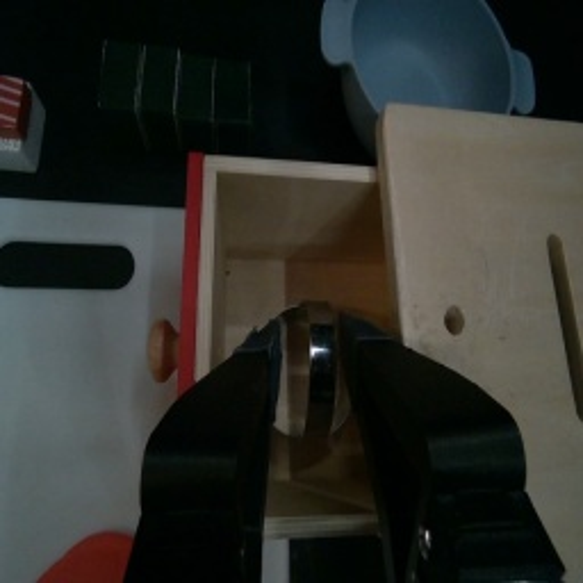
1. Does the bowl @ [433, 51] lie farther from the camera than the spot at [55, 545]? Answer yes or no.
Yes.
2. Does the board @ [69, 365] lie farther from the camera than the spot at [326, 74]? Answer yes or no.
No.
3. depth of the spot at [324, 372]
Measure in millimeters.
133mm.
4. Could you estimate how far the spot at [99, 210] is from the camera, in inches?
10.5in.
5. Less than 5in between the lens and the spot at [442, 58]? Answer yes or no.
No.
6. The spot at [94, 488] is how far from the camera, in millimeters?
226mm.
